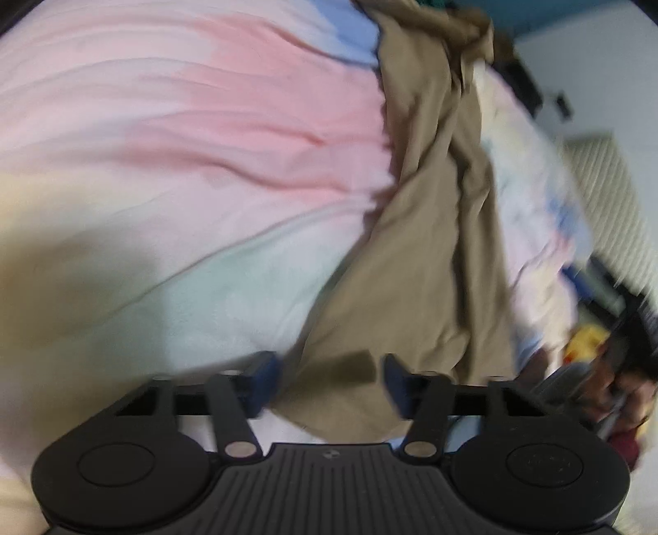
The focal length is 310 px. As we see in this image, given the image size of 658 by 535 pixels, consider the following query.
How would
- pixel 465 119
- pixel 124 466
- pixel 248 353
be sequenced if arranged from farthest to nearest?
1. pixel 465 119
2. pixel 248 353
3. pixel 124 466

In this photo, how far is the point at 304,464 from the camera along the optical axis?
0.187 feet

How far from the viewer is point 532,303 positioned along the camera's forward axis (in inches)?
18.61

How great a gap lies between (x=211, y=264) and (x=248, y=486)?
0.380ft

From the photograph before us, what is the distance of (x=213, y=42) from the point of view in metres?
0.142

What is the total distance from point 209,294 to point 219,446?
9.4 cm

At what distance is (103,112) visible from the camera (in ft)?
0.331

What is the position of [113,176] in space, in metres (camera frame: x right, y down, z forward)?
(-0.106, -0.054, 0.112)

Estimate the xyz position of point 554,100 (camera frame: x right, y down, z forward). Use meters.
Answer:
(1.484, -1.255, 1.343)

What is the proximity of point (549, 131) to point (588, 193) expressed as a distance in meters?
0.535

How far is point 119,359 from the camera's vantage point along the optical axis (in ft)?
0.371

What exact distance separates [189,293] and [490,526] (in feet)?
0.477

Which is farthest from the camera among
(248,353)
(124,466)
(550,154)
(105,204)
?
(550,154)

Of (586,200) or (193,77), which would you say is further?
(586,200)

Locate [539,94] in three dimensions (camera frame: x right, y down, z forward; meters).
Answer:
(1.366, -1.286, 1.369)

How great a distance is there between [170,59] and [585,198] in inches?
77.48

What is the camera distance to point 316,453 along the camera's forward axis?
61 mm

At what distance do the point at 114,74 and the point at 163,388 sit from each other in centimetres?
15.8

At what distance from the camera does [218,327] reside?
14.5 centimetres

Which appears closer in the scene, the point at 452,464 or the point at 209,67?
the point at 452,464

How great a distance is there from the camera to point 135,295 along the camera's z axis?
4.76 inches

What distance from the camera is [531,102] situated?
1397mm

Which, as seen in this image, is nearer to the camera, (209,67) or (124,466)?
(124,466)
